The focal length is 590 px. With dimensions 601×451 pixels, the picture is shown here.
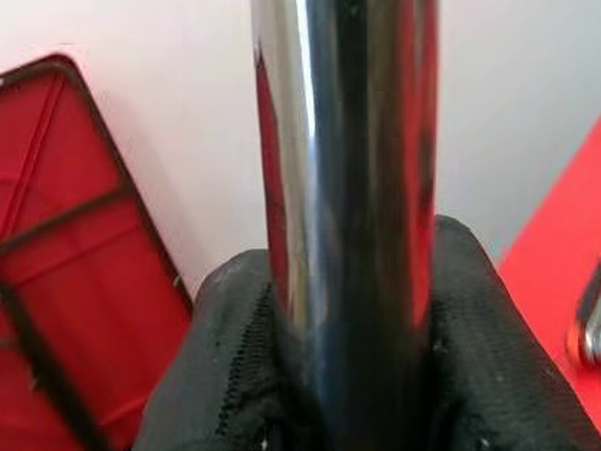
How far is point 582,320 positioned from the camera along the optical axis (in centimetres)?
40.8

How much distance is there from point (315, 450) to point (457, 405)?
0.016 meters

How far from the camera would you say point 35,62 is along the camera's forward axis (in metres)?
0.841

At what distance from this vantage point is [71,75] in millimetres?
856

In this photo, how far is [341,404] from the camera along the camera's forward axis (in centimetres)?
6.3

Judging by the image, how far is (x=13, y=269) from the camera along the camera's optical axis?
2.982 ft

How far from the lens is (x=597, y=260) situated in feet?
1.602

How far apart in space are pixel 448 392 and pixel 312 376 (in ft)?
0.048

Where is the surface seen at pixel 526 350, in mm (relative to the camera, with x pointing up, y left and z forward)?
(-14, -25, 66)

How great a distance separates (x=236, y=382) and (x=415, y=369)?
1.9cm

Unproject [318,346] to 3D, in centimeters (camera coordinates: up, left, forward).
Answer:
(-1.3, -0.2, 6.2)

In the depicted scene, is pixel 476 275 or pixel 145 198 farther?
pixel 145 198

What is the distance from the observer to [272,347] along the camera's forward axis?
6.6 cm

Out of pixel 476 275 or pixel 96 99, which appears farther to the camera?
pixel 96 99

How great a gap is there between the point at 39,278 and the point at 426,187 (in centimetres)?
96.9

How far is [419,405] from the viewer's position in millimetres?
65

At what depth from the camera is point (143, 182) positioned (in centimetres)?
98.8

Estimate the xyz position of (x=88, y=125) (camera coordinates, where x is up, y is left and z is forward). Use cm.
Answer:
(15.6, 32.8, 88.9)

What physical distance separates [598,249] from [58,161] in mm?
744

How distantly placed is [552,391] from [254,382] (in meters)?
0.031
